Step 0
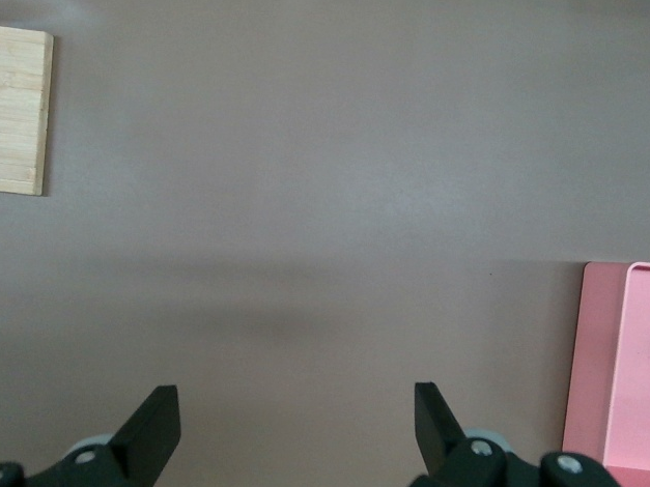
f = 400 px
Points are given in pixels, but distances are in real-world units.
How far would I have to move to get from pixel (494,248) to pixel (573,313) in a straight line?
15.1 cm
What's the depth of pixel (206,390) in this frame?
61.2 cm
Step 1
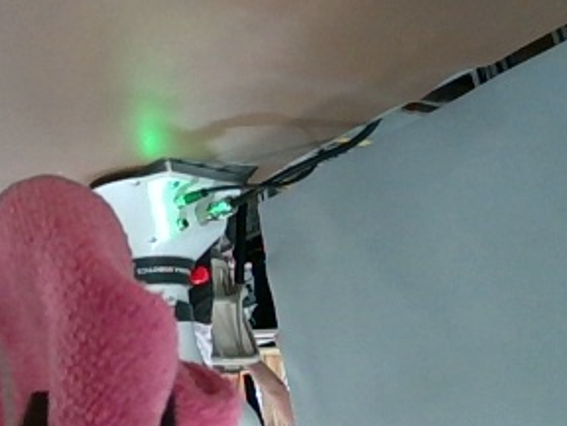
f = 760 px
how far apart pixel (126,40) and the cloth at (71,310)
55.7 cm
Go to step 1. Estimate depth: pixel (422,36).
77.9 cm
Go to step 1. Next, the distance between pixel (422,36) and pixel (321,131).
25.9 cm
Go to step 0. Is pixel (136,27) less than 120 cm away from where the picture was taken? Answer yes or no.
yes
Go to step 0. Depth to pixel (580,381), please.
56.0 cm
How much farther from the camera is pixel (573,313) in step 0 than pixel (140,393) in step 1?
44.4 cm
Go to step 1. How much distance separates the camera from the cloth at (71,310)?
14.4 cm
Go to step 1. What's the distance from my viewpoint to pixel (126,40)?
66.4 cm
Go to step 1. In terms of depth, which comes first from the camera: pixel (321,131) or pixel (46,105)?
pixel (46,105)
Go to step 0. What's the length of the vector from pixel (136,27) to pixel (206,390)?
55.4 cm
